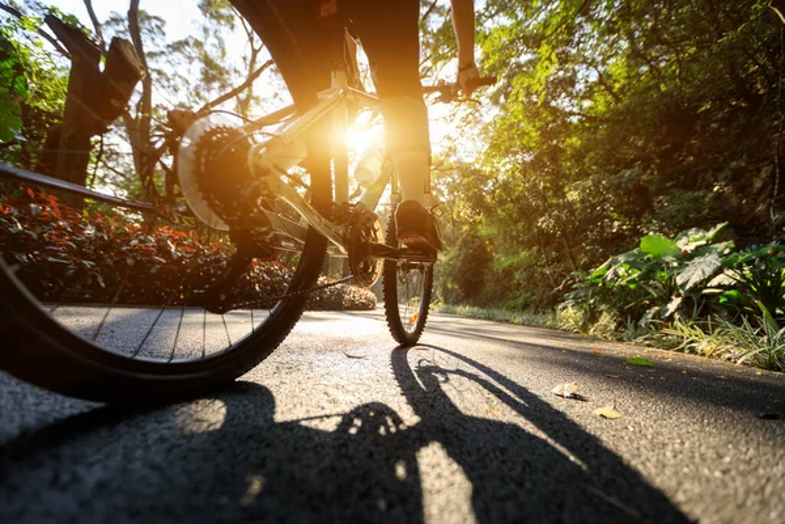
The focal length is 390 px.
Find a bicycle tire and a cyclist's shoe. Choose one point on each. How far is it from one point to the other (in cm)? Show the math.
Bicycle tire: at (393, 290), depth ≈ 130.9 cm
Cyclist's shoe: at (418, 227), depth ≈ 121.0 cm
Difference across the image ≈ 21.7 cm
Depth difference = 130.9 − 121.0 = 9.9 cm
Total distance = √(difference across the image² + depth difference²) = √(21.7² + 9.9²) = 23.9 cm
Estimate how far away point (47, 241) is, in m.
1.947
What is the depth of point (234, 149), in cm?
79.1
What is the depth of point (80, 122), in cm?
84.1
